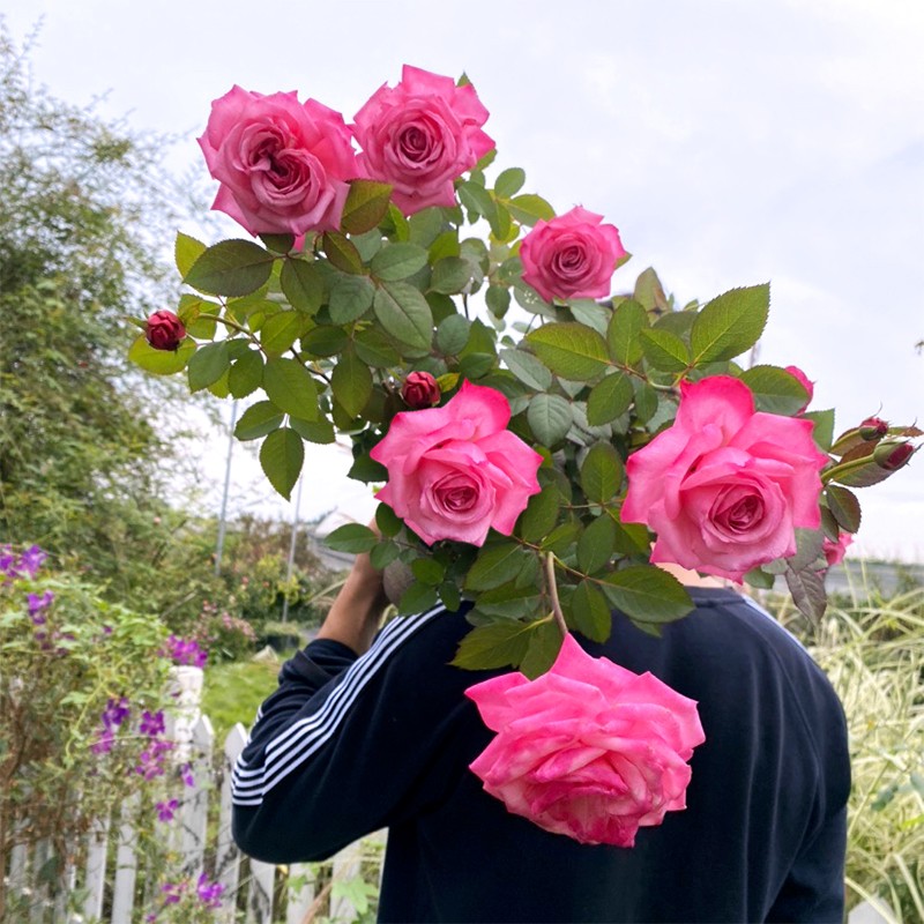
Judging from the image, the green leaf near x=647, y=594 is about 6.5 centimeters long.
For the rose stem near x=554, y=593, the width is 0.6 centimeters.
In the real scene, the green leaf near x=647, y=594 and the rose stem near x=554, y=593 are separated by 6.7 centimeters, point to point.
